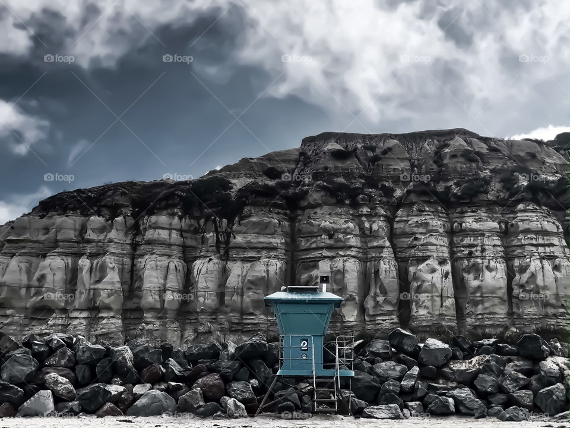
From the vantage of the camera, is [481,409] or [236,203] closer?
[481,409]

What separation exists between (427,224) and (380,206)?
320 cm

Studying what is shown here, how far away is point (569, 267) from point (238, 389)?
68.5 ft

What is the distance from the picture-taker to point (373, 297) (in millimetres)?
30562

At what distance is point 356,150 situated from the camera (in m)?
38.7

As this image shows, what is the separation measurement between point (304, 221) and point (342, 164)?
6.07 meters

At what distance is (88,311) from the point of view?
100ft

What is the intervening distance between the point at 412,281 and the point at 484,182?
827 cm

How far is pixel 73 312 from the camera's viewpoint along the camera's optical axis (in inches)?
1196

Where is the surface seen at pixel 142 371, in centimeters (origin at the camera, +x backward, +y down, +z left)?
(-2009, 583, 528)

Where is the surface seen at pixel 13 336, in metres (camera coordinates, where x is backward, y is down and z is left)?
(-29.84, 6.76, 14.95)

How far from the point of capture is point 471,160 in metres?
36.3

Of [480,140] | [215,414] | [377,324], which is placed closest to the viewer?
[215,414]

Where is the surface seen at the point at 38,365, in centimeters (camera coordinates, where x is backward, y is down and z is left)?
(-2003, 562, 913)

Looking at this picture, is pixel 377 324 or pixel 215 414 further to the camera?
pixel 377 324

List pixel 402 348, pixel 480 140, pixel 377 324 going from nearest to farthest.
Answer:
pixel 402 348, pixel 377 324, pixel 480 140

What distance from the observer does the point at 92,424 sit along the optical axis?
1636 centimetres

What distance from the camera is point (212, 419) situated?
17875 millimetres

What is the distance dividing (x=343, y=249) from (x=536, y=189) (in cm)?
1247

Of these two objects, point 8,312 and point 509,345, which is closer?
point 509,345

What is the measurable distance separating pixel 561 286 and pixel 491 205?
19.6 ft

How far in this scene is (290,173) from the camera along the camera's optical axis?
37.8 m

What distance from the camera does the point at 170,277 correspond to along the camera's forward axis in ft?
103
